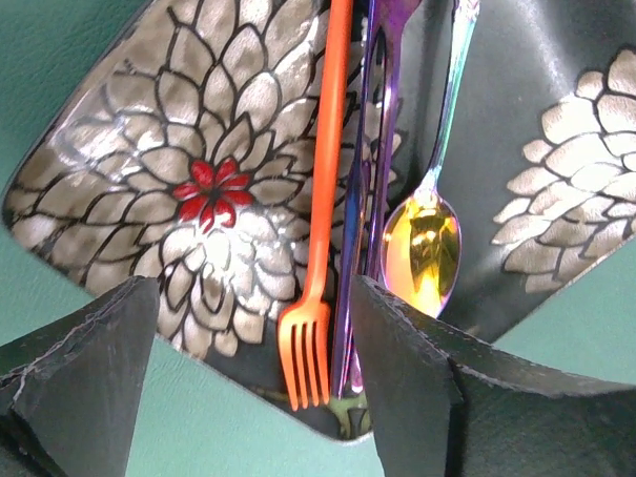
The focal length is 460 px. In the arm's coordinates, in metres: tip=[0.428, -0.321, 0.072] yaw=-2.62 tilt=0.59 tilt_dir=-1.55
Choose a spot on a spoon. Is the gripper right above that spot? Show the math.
Spoon: at (422, 230)
Where the gripper would land: (231, 253)
Error right in the picture ~ 0.071 m
Error up in the picture ~ 0.008 m
Picture right, in the arm's axes = (cos(yaw), sin(yaw)) = (cos(-2.62), sin(-2.62)) = (-0.867, -0.498)
Picture up, in the arm's axes = (-sin(yaw), cos(yaw)) = (0.498, -0.867)
Move = error right * picture right + error up * picture up = 0.071 * (-0.867, -0.498) + 0.008 * (0.498, -0.867) = (-0.058, -0.042) m
New position = tip + move = (0.428, -0.321) + (-0.058, -0.042) = (0.370, -0.363) m
Distance to move = sqrt((-0.058)**2 + (-0.042)**2) = 0.072 m
Lined up (within 0.02 m)? 0.072 >= 0.02, so no
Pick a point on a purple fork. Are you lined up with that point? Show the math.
Purple fork: at (399, 6)
Where the gripper would land: (231, 253)
Error right in the picture ~ 0.050 m
Error up in the picture ~ 0.084 m
Picture right, in the arm's axes = (cos(yaw), sin(yaw)) = (cos(-2.62), sin(-2.62)) = (-0.867, -0.498)
Picture up, in the arm's axes = (-sin(yaw), cos(yaw)) = (0.498, -0.867)
Move = error right * picture right + error up * picture up = 0.050 * (-0.867, -0.498) + 0.084 * (0.498, -0.867) = (-0.002, -0.098) m
New position = tip + move = (0.428, -0.321) + (-0.002, -0.098) = (0.426, -0.419) m
Distance to move = sqrt((-0.002)**2 + (-0.098)**2) = 0.098 m
Lined up (within 0.02 m)? 0.098 >= 0.02, so no
